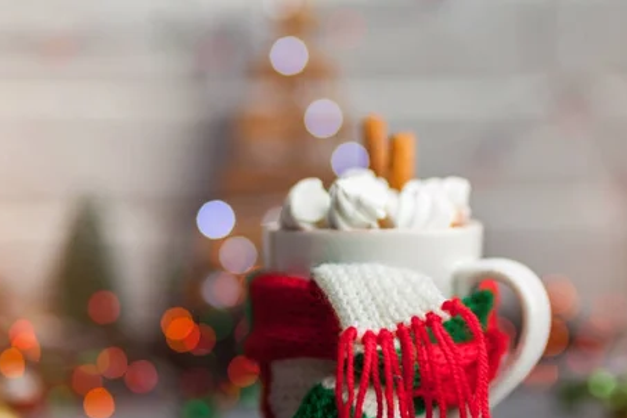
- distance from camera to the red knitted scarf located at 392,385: 64 centimetres
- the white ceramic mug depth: 67 centimetres
